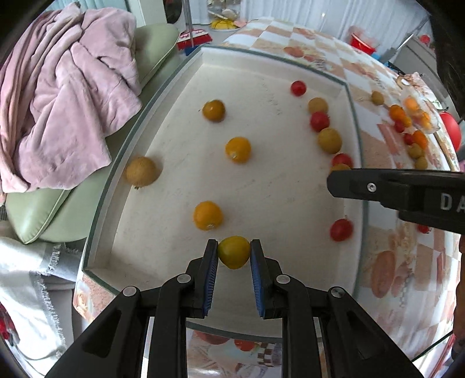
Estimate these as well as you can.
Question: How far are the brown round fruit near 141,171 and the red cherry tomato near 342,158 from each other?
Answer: 18.2 centimetres

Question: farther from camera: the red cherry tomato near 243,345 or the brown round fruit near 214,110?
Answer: The brown round fruit

